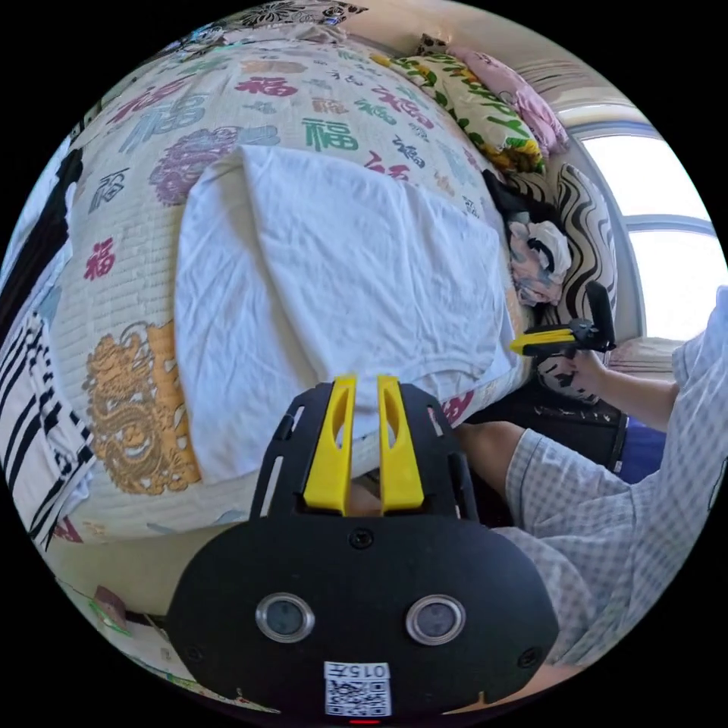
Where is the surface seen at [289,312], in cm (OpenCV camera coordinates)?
(-7.8, -5.6, 19.8)

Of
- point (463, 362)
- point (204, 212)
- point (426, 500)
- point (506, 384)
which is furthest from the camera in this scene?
point (506, 384)

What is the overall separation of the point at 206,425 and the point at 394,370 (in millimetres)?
216

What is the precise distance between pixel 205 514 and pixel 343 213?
1.233 feet

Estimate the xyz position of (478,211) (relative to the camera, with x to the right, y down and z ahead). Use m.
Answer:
(0.282, -0.405, 0.410)

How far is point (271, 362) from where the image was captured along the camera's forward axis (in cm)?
19.2

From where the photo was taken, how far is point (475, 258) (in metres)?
0.379

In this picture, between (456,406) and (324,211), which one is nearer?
(324,211)

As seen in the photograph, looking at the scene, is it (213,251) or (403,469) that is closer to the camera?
(403,469)

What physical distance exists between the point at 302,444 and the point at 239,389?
0.136 m

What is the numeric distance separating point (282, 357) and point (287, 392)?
35 millimetres

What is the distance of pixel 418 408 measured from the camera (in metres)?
0.096

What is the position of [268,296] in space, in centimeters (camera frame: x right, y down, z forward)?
(-9.5, -7.0, 18.5)

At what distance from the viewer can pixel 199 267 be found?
0.481 ft

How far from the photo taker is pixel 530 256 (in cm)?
47.7

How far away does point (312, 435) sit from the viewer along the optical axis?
0.269 feet

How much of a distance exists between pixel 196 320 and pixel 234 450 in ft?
0.410

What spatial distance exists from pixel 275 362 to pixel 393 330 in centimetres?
14.8

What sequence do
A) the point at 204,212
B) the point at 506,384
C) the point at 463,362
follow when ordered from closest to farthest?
the point at 204,212 < the point at 463,362 < the point at 506,384

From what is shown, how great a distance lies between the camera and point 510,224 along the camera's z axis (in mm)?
496

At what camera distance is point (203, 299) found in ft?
0.501

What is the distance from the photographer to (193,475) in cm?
14.7
